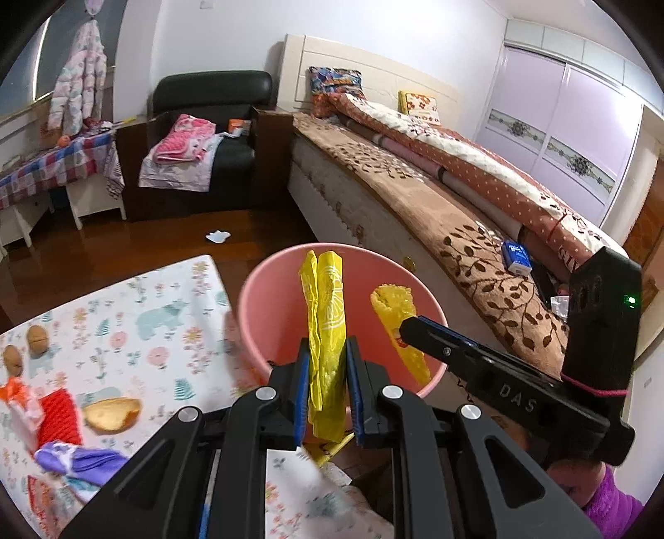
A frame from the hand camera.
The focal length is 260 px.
The front-to-back separation from the bed at (415, 194) back to the white scrap at (216, 236) is 0.502 m.
The front-to-back separation from the yellow plastic wrapper at (325, 315) back to the pink bin at (265, 315) is 0.173 m.
The front-to-back separation from the spot at (425, 341) back to the spot at (297, 109) is 1.338 m.
The front-to-back separation from the spot at (237, 387) back to the spot at (359, 215) is 0.543 m.
Of the spot at (520, 165) and the floral cloth at (137, 315), the camera is closer to the floral cloth at (137, 315).
